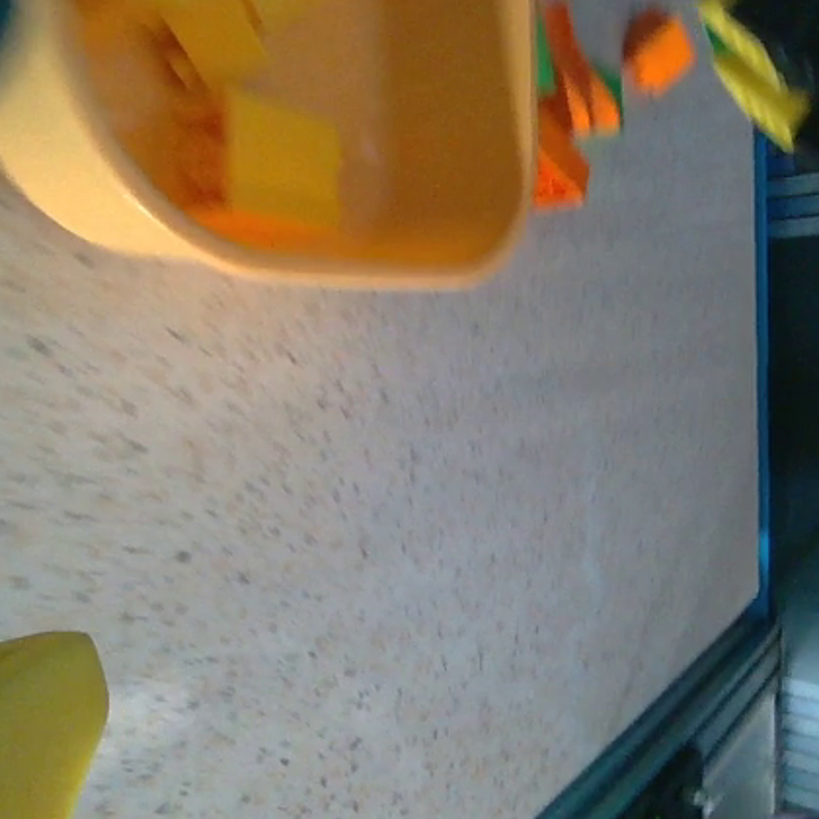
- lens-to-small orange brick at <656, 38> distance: 0.431 m.
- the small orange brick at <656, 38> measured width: 0.040 m.
